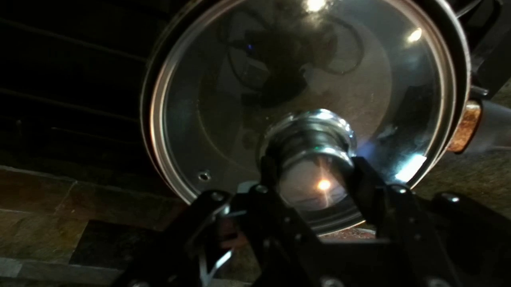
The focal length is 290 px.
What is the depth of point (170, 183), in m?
0.194
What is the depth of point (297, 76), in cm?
16.6
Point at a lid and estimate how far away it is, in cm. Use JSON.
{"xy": [272, 58], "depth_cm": 16.0}
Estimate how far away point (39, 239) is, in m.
0.272
